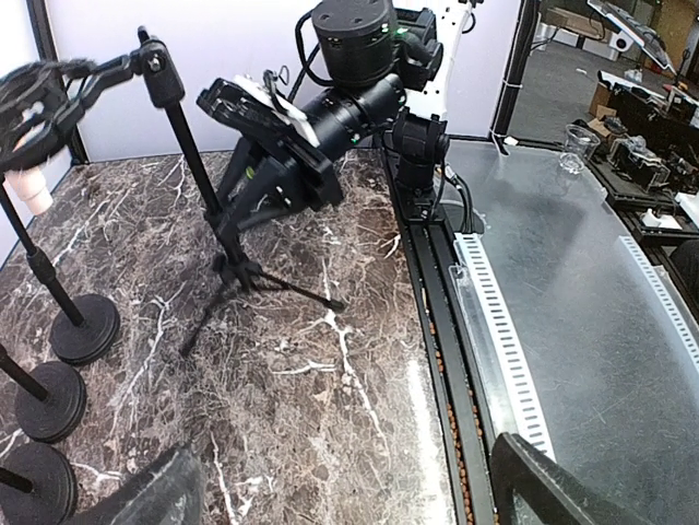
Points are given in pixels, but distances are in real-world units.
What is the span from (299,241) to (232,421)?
280 millimetres

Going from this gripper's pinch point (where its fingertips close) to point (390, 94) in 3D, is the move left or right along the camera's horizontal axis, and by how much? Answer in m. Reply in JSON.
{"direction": "right", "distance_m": 0.040}

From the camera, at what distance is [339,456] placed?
0.34 meters

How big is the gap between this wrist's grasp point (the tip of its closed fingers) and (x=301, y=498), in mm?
279

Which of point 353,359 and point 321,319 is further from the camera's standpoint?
point 321,319

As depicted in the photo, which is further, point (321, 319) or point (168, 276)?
point (168, 276)

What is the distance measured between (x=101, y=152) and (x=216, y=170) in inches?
15.21

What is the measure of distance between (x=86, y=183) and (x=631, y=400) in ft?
3.36

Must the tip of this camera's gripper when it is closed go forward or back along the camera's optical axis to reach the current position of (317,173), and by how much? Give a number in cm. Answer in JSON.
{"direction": "forward", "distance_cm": 17.9}

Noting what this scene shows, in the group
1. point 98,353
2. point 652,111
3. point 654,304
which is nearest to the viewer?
point 98,353

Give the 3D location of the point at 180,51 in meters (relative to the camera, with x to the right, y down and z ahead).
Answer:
(-0.325, -0.431, 0.632)

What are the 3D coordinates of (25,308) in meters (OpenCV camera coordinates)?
(-0.482, 0.068, 0.430)

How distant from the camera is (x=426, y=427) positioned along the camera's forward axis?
1.198ft

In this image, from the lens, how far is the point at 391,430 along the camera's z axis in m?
0.36

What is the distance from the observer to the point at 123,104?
0.70m

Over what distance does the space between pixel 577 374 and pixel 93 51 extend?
41.19 inches

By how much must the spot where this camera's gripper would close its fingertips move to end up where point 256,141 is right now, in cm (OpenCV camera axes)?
(-6.8, -15.0, 18.6)

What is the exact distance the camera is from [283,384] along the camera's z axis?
39.4 cm

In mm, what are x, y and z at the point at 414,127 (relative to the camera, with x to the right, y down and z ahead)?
(110, -204, 527)

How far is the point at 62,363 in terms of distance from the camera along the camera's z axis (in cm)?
36.6

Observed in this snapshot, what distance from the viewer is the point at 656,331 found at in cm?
44.4

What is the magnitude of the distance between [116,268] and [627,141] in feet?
11.32

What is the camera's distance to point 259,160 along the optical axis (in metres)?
0.28

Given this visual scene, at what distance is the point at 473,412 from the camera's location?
37.7 centimetres

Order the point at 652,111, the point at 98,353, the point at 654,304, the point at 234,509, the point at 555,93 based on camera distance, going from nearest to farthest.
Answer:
the point at 234,509
the point at 98,353
the point at 654,304
the point at 652,111
the point at 555,93

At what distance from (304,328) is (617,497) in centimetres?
43.5
